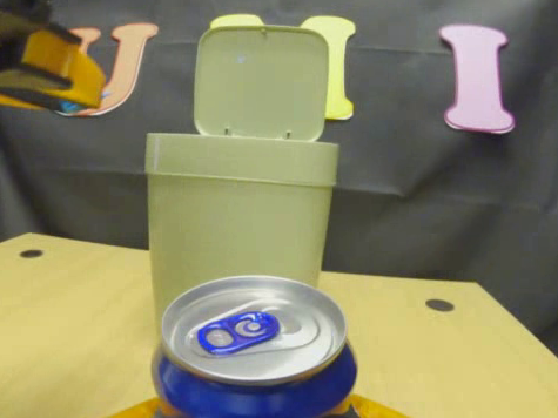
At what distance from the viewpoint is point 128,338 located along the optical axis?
0.438 metres

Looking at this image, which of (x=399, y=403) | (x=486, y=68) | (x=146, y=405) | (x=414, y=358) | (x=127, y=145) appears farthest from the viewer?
(x=127, y=145)

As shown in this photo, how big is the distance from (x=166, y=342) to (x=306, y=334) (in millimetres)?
39

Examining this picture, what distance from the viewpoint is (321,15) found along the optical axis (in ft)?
2.617

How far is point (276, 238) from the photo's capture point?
37.3 centimetres

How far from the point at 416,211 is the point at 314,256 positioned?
1.575 ft

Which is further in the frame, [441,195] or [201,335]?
[441,195]

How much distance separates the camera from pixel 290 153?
350 mm

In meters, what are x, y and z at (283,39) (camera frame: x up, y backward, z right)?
(0.280, -0.492, 0.009)

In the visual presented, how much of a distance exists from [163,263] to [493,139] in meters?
0.731

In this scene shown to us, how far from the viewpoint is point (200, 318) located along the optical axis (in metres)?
0.103

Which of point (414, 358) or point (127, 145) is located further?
point (127, 145)

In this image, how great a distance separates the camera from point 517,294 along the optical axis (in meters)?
0.745

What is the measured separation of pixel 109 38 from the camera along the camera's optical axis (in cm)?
83.4

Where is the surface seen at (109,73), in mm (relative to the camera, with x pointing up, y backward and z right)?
(406, -837, -427)

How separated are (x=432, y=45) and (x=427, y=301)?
637 mm

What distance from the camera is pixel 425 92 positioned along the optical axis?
0.754 metres

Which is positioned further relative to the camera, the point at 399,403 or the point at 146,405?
the point at 399,403

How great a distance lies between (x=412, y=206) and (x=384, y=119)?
0.225 metres

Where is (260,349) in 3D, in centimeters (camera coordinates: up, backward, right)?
(-4.2, -9.3, -0.5)

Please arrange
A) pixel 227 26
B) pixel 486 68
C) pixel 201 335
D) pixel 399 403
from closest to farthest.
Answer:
pixel 201 335, pixel 399 403, pixel 227 26, pixel 486 68

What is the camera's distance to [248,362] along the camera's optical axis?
0.088 metres

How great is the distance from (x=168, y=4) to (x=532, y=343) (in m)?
1.161
